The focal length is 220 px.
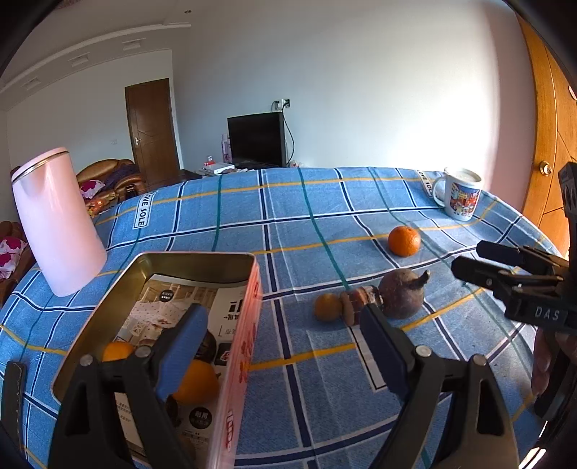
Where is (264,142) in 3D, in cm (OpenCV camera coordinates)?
(-14.2, -82.6, 161.0)

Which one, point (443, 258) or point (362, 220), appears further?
point (362, 220)

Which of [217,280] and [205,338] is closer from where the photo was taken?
[205,338]

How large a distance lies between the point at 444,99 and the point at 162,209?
1.287 meters

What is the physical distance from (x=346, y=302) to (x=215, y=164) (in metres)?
2.345

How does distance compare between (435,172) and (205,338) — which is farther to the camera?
(435,172)

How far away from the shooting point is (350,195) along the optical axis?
39.5 centimetres

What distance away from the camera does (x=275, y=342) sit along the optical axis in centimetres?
17.9

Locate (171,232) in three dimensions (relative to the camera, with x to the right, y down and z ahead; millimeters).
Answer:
(-187, -24, 338)

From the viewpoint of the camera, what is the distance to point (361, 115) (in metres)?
1.104

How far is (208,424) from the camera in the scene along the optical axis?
11.4cm

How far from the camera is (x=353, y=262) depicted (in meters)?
0.267

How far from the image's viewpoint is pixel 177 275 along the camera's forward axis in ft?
0.799

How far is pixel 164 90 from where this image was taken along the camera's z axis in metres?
2.937

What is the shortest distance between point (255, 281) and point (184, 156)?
432.3cm

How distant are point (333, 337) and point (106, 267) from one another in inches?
13.81

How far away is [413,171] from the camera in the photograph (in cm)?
44.1
